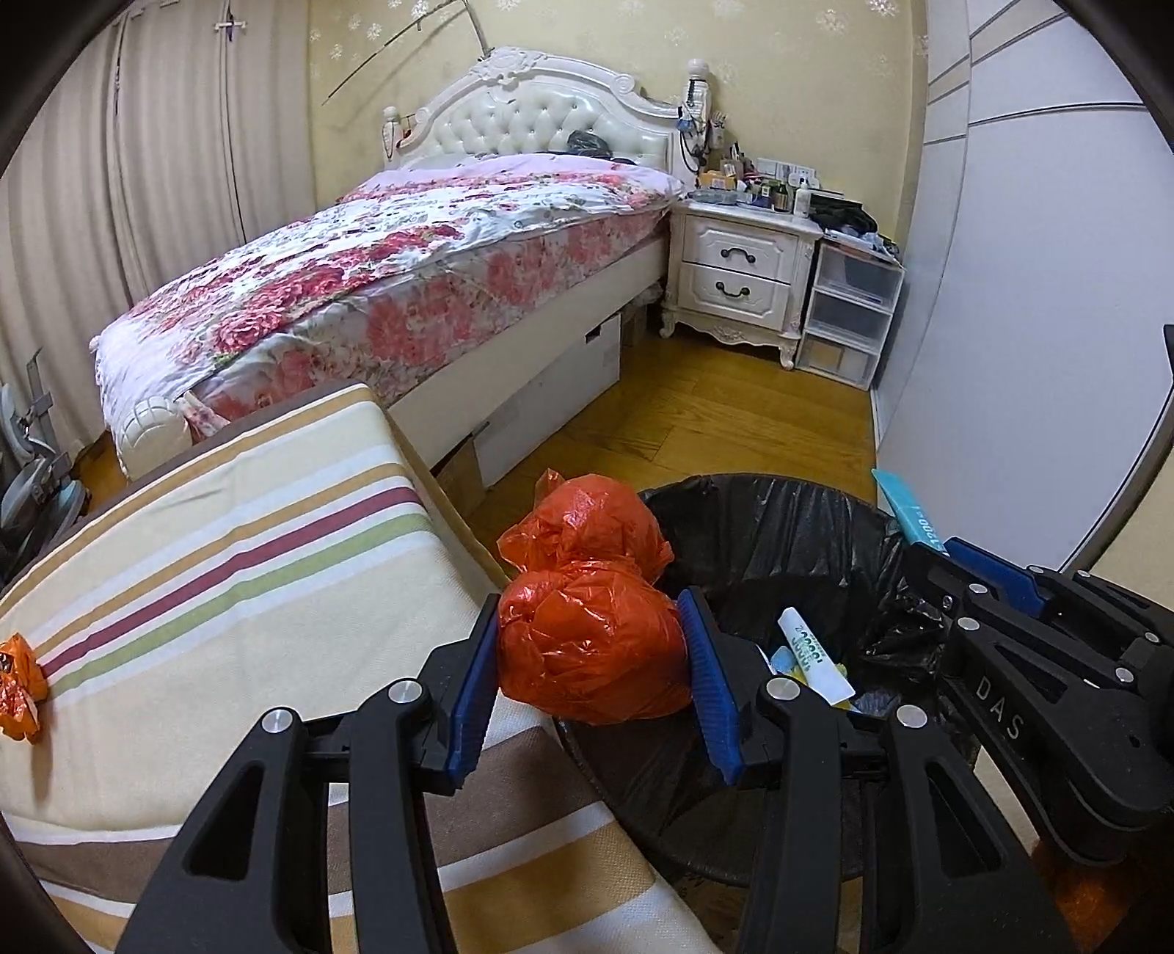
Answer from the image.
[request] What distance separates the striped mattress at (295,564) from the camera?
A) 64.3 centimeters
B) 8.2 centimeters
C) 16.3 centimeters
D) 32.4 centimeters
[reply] C) 16.3 centimeters
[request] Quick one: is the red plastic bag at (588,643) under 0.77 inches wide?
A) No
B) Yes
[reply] A) No
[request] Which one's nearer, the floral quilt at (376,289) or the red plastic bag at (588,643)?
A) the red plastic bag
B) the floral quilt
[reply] A) the red plastic bag
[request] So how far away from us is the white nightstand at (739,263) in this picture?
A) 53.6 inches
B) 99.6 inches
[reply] A) 53.6 inches
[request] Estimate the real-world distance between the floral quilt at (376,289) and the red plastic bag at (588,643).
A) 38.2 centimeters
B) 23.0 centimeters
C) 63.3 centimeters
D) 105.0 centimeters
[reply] C) 63.3 centimeters
